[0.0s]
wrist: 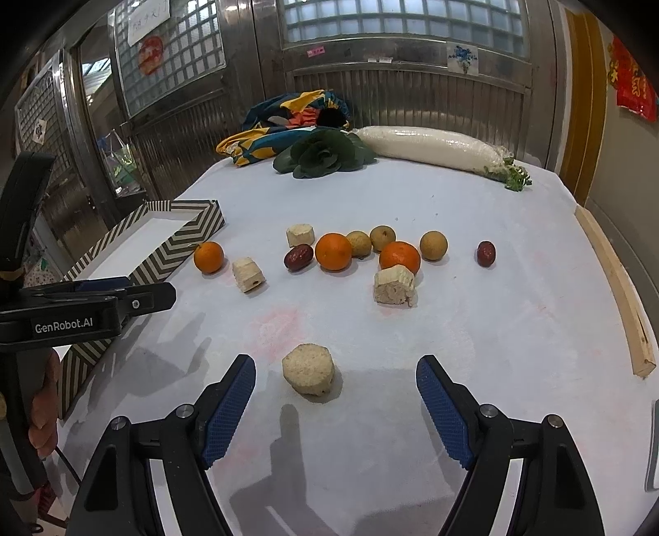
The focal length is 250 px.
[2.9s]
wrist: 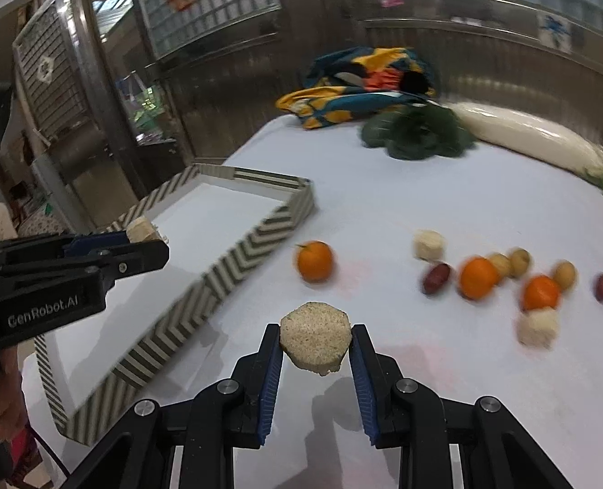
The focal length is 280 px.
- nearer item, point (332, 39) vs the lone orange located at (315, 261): the lone orange located at (315, 261)
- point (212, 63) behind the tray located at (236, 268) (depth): 53.7 cm
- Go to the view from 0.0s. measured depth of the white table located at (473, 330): 16.7 cm
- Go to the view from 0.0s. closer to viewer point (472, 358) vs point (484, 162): point (472, 358)
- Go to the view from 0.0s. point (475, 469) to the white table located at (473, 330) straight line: 13.8 cm
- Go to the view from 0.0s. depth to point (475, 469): 4.8 cm
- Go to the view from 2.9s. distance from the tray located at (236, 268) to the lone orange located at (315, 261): 6.9 cm
